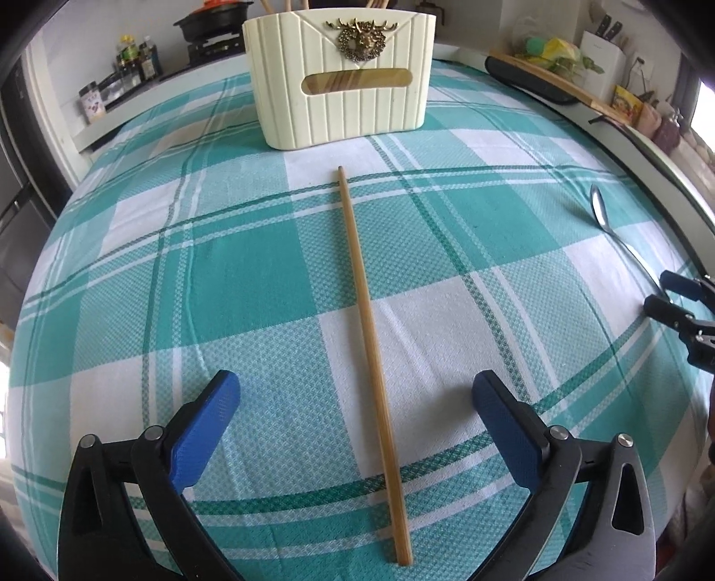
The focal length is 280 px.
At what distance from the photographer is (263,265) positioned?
0.14m

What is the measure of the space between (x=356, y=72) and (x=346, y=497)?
0.27 meters

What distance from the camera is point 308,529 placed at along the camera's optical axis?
7.7 centimetres

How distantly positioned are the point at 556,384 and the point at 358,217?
14.6cm

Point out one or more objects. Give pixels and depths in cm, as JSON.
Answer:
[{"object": "wooden chopstick", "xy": [370, 322], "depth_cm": 12.5}, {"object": "cream utensil holder", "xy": [341, 75], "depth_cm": 16.6}]

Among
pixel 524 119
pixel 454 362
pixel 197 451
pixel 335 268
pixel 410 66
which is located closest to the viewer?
pixel 197 451

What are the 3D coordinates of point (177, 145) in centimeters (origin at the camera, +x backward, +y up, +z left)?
(-24.7, 18.4, 21.6)

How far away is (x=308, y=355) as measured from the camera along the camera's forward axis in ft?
0.38

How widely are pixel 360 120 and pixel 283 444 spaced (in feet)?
0.80

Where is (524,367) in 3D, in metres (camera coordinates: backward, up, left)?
(-0.110, -0.034, -0.080)

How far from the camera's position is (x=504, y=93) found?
37.6 centimetres

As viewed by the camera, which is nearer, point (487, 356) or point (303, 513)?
point (303, 513)

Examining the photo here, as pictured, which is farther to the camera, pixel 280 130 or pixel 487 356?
pixel 280 130

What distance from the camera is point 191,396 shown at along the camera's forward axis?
4.12 inches

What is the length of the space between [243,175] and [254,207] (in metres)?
0.05

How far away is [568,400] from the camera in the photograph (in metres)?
0.10

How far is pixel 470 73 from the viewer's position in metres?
0.46

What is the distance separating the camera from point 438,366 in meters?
0.11
